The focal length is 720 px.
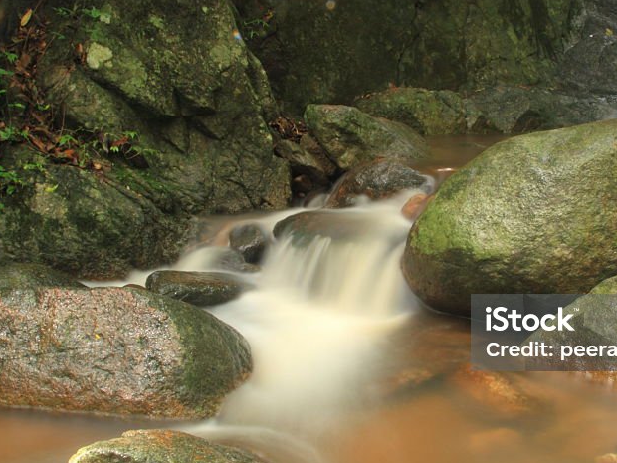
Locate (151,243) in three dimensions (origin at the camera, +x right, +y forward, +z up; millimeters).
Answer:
(-1404, 6613, -106)

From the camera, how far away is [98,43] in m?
7.19

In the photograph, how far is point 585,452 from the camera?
365 centimetres

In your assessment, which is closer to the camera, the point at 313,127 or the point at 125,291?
the point at 125,291

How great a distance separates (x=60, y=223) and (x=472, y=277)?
345 cm

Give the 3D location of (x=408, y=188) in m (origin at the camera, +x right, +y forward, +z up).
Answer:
(1.05, 7.45, 0.45)

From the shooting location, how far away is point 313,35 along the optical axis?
999 centimetres

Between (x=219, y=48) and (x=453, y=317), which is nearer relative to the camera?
(x=453, y=317)

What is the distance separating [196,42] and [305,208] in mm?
2097

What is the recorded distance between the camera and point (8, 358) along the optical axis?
4375 mm

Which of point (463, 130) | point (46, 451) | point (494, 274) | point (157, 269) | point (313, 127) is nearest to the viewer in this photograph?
point (46, 451)

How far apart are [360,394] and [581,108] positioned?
25.2 feet

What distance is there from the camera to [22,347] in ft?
14.4

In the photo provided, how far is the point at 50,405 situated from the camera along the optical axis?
13.9 feet

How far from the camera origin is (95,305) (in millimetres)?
4446

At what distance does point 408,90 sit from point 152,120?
4330 mm

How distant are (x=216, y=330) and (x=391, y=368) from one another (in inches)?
46.9

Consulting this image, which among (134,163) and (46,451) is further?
(134,163)

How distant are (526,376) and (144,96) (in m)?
4.69

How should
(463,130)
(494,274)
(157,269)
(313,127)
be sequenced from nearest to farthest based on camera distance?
(494,274), (157,269), (313,127), (463,130)

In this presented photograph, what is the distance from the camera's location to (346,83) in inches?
400

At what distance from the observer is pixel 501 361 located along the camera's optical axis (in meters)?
4.64

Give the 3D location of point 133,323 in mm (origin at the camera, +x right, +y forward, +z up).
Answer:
(-1025, 4347, -540)
